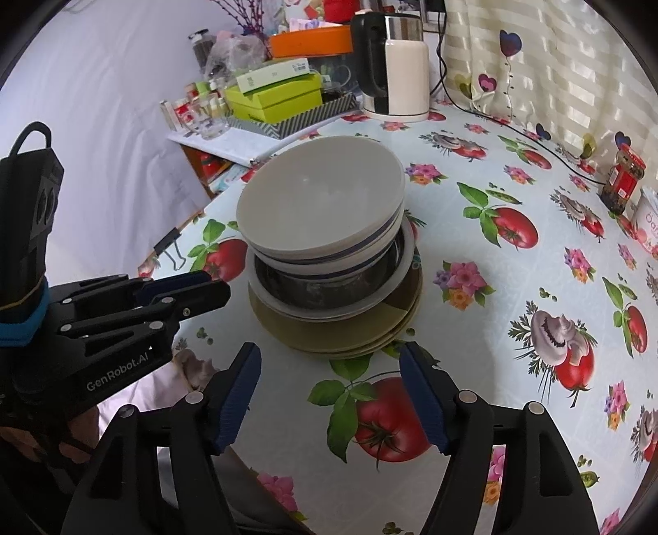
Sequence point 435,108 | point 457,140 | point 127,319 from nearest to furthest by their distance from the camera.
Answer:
point 127,319 → point 457,140 → point 435,108

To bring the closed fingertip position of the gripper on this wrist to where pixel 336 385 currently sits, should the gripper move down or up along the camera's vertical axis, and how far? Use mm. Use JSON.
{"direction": "down", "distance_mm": 46}

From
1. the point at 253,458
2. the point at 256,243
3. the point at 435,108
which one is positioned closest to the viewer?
the point at 256,243

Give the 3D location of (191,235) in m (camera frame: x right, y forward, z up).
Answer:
(-0.197, 0.322, 0.064)

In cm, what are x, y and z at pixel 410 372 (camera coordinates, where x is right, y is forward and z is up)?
(3.4, 9.5, -3.8)

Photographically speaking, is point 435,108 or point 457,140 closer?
point 457,140

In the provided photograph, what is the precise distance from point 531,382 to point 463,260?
13.6 cm

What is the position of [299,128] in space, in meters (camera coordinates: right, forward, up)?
(-0.058, 0.446, 0.308)

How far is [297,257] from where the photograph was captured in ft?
0.42

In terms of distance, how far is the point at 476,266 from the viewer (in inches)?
8.61

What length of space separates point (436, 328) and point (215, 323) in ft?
0.68

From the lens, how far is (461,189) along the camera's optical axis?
0.28m

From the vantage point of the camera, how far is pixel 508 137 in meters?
0.36

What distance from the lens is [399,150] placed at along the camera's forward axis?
1.151 feet

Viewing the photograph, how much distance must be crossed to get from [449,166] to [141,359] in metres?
0.40

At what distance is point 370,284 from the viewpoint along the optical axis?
0.16m

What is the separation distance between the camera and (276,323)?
0.19 meters

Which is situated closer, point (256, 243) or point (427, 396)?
point (427, 396)

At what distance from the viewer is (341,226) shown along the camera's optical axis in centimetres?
13.2

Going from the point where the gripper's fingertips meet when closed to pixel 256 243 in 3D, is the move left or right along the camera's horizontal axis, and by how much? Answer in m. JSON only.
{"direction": "left", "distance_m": 0.041}

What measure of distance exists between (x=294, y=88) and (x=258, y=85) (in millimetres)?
75

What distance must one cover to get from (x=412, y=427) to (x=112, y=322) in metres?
0.20

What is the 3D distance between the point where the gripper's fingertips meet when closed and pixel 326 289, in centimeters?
4.8

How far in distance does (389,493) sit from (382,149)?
0.24 meters

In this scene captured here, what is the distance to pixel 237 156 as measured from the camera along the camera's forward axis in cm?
43.4

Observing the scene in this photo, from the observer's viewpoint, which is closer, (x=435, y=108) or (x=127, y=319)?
(x=127, y=319)

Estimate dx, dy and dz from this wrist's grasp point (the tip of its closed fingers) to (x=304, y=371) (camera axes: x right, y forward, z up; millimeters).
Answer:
(-21, 67, -37)
